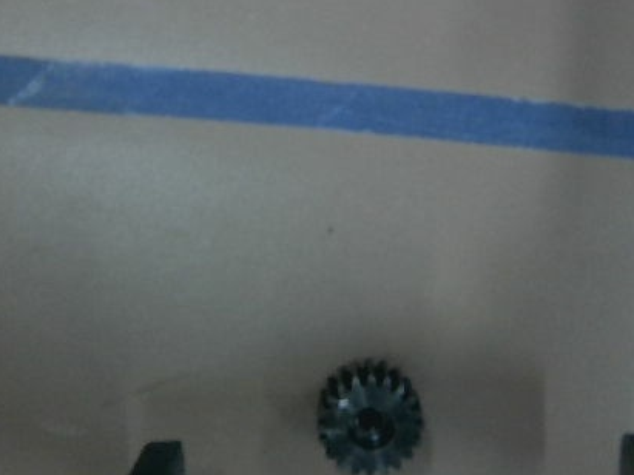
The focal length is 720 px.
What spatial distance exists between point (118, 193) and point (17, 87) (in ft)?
0.097

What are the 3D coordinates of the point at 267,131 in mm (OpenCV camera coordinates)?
(-10, -22, 148)

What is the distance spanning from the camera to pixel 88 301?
0.155 meters

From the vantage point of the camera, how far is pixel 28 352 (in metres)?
0.157

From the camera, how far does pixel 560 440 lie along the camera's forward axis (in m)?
0.159

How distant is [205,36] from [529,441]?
112 millimetres

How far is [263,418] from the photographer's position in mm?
159

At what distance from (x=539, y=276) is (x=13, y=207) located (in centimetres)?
11.2

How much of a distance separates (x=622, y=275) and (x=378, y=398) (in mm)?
59

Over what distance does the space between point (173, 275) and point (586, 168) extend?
3.56 inches

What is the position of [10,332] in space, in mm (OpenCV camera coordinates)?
(-65, 20, 156)

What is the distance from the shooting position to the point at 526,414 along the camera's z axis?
0.158 metres

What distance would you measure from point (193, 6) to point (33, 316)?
7.4 cm

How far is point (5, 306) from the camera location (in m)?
0.155

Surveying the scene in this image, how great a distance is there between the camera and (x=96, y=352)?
15.7 cm

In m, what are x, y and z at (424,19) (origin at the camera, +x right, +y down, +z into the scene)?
(0.022, -0.045, 0.144)

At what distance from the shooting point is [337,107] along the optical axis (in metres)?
0.147

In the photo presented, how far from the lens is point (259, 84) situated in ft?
0.481
